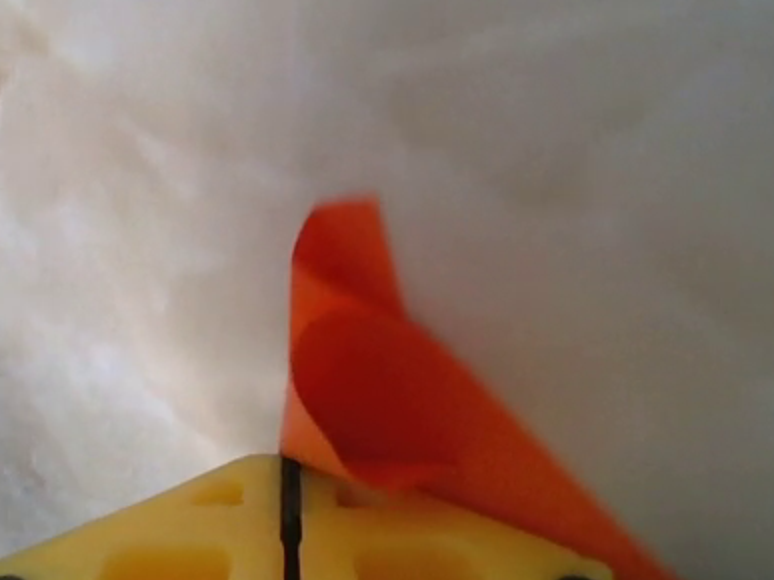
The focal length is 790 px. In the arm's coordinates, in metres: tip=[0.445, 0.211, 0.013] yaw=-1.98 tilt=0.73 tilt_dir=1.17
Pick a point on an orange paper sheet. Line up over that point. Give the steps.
Orange paper sheet: at (383, 411)
Spot straight below the gripper: (305, 485)
Error right in the picture ≈ 0.010 m
Error up in the picture ≈ 0.019 m
Picture right, in the arm's axes = (cos(yaw), sin(yaw)) = (cos(-1.98), sin(-1.98)) = (-0.398, -0.917)
Picture up, in the arm's axes = (-sin(yaw), cos(yaw)) = (0.917, -0.398)
Move = error right × picture right + error up × picture up = 0.010 × (-0.398, -0.917) + 0.019 × (0.917, -0.398) = (0.013, -0.017) m
New position = tip + move = (0.445, 0.211) + (0.013, -0.017) = (0.458, 0.194) m
Length of the move = √(0.013² + (-0.017)²) = 0.021 m
Lined up before the move (within 0.02 m)? 0.021 ≥ 0.02, so no
